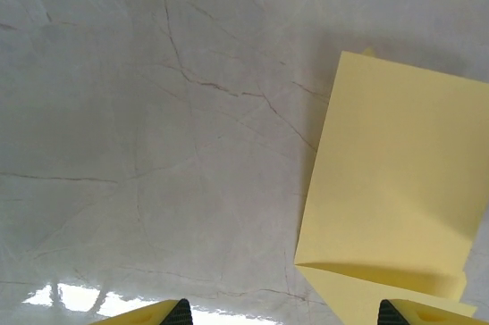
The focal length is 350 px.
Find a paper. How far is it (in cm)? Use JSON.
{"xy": [416, 139], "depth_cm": 16.9}
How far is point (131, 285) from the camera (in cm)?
14.3
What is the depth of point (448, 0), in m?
0.196
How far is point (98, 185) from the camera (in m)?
0.132
